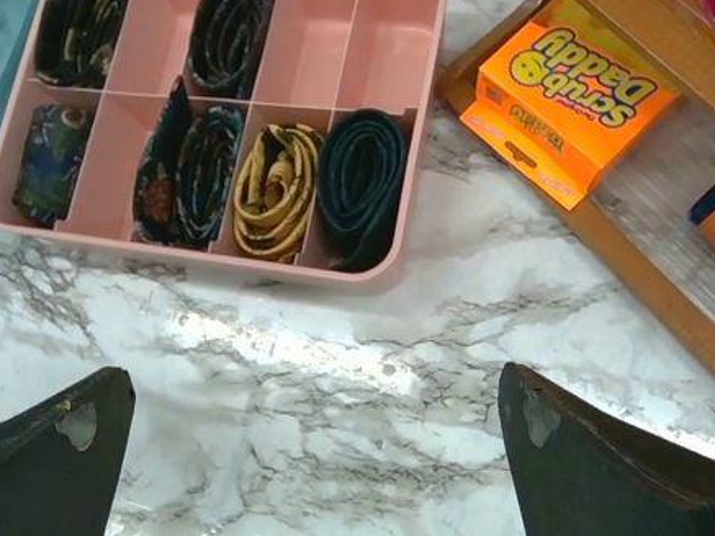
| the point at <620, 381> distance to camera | 17in. |
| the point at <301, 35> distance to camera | 20in. |
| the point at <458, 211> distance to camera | 19in. |
